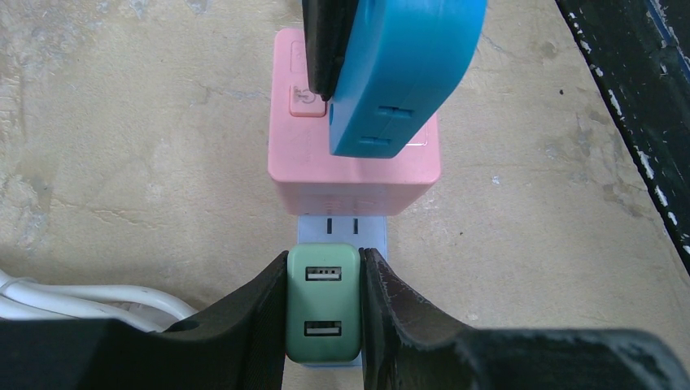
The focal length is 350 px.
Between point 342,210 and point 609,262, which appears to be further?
point 609,262

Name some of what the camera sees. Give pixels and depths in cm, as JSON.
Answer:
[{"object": "green two-port USB plug", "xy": [323, 305], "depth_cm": 11.8}]

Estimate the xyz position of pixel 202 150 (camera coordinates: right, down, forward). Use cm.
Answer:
(-8.6, -2.7, 20.2)

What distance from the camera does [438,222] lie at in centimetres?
20.3

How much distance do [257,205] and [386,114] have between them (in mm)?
143

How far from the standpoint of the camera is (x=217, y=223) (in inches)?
7.57

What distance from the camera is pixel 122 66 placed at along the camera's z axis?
0.693 feet

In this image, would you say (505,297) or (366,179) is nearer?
(366,179)

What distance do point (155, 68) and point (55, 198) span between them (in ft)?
0.30

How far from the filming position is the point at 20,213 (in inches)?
7.27

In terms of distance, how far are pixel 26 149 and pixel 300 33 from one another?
18.0cm

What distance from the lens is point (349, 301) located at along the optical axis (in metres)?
0.12

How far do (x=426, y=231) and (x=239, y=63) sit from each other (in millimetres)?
154

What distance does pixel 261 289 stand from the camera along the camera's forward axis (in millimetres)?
98

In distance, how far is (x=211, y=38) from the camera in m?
0.22

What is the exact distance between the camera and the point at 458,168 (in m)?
0.21

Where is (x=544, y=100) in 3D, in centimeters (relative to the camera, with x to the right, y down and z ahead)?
(12.9, -6.5, 23.1)
